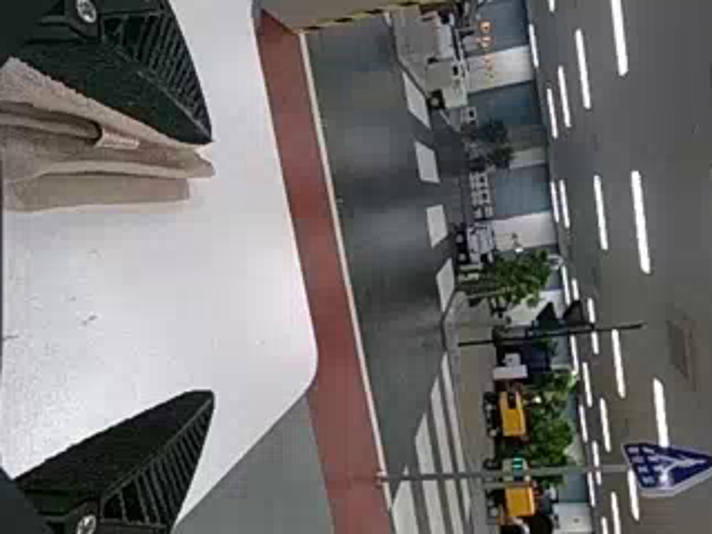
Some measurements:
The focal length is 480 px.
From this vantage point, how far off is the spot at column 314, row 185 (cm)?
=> 301.3 cm
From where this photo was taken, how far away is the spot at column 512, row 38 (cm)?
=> 966.4 cm
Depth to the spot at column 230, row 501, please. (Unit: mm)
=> 1889 mm
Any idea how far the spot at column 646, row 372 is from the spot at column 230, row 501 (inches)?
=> 252.5 in
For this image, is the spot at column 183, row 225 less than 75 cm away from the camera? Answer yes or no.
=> yes
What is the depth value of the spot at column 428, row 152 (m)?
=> 7.568 m
